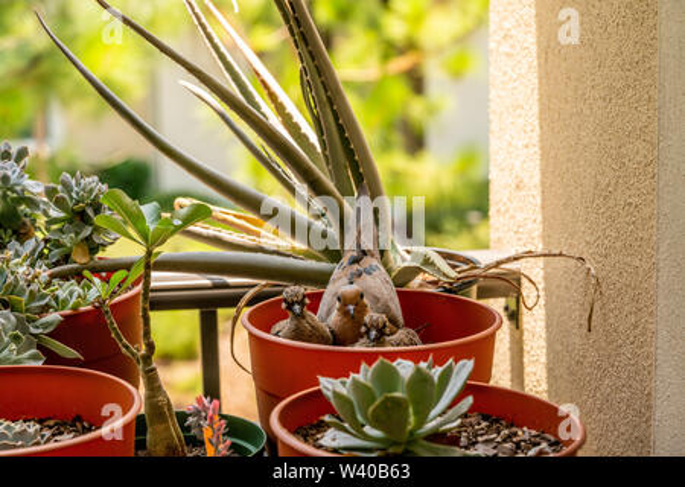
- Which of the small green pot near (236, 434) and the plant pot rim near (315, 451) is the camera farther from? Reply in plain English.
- In this photo, of the small green pot near (236, 434) and the plant pot rim near (315, 451), the more distant one is the small green pot.
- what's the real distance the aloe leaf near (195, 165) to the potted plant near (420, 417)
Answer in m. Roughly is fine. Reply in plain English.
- The real-world distance between the aloe leaf near (195, 165) and the potted plant near (420, 417) is approximately 0.48 m.
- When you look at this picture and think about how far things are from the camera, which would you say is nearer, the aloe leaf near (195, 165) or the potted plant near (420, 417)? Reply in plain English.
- Of the aloe leaf near (195, 165) and the potted plant near (420, 417), the one in front from the camera's view is the potted plant.
